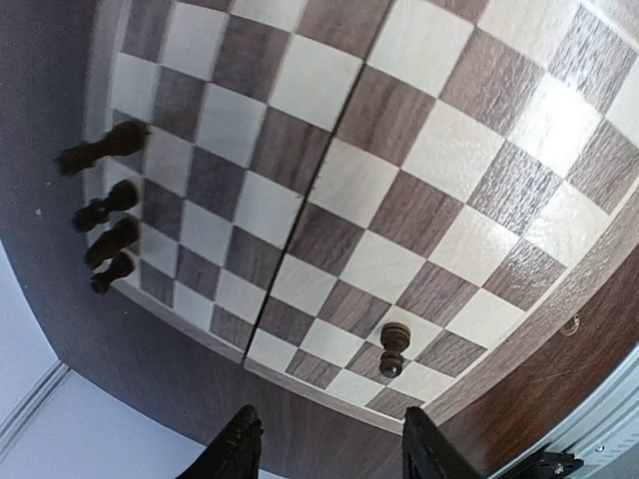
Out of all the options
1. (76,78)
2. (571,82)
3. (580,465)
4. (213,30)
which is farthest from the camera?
(580,465)

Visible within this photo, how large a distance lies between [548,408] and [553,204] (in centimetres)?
19.2

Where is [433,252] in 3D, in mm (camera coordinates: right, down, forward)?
(45, 1, 140)

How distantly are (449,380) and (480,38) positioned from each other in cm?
17.5

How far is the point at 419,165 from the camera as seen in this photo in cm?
12.2

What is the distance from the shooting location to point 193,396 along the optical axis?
33.8 cm

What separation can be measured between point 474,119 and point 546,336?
0.12 meters

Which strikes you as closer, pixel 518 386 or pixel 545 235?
pixel 545 235

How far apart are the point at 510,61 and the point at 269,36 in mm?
89

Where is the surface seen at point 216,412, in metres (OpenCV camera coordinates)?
(-0.131, 0.189, 0.344)

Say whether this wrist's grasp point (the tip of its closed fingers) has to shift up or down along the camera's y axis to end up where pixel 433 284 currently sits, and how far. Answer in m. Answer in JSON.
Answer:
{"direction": "up", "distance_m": 0.037}

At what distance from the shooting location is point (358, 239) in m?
0.15

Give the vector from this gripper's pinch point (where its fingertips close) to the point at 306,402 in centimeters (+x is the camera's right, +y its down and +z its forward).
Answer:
(-2.1, 8.2, 18.2)

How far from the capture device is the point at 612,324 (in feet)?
0.52

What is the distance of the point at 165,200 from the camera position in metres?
0.16

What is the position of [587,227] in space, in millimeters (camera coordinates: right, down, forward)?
(110, -10, 114)

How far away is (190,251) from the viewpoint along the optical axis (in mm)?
178

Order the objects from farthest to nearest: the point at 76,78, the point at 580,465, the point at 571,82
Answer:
the point at 580,465
the point at 76,78
the point at 571,82

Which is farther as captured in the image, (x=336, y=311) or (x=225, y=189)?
(x=336, y=311)

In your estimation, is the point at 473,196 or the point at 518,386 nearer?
the point at 473,196

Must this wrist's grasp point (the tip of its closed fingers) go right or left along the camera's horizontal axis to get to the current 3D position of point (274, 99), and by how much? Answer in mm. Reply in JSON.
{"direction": "left", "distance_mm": 23}

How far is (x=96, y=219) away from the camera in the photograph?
145 millimetres

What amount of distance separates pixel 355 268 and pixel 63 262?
1.054 feet

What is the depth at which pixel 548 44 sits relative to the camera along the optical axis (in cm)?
8.4

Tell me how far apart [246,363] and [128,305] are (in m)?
0.15

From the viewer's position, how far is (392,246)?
0.14 metres

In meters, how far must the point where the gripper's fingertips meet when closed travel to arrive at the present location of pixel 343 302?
0.08
